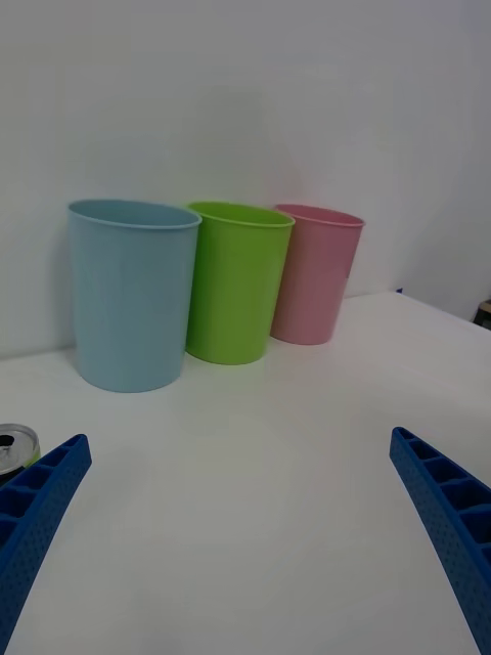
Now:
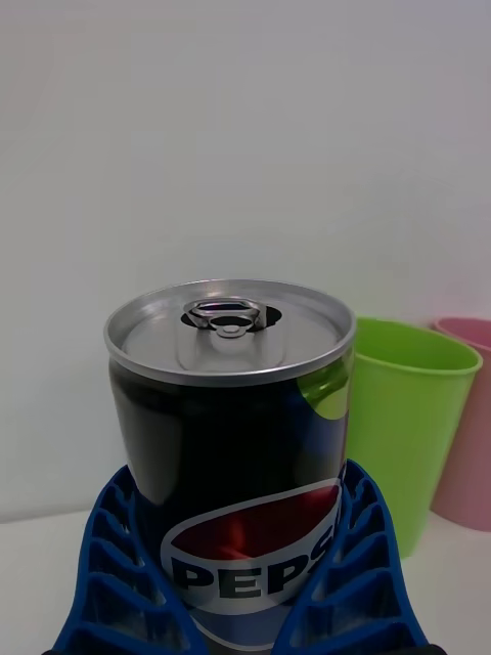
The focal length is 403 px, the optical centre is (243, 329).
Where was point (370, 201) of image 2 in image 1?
[220, 107]
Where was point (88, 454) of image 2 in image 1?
[14, 309]
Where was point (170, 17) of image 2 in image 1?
out of view
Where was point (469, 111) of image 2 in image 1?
[289, 39]
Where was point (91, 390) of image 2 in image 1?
[12, 255]
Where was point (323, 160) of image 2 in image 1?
[183, 70]
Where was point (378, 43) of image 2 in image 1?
out of view
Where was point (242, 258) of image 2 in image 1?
[125, 148]
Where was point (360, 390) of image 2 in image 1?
[216, 242]
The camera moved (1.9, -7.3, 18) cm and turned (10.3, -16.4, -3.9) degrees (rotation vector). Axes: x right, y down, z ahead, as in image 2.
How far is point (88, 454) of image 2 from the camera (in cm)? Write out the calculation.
In image 1: (14, 309)
Lens distortion: small
Without the rotation = (14, 309) rotated by (-10.3, 16.4, 3.9) degrees = (147, 370)
Parallax in y = 370 − 454 = -84 px
Pixels from centre = 370 − 329 = 41 px
Depth = (focal length × move down − pixels from centre × move ahead) ÷ parallax = (403 × (-7.3) − 41 × 18) ÷ (-84) = (-2941.9 − 738) ÷ (-84) = -3679.9 ÷ (-84) = 43.8 cm
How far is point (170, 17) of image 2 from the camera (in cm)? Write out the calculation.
In image 1: out of view, so can't triangulate
Depth by eye ≈ 34.0 cm
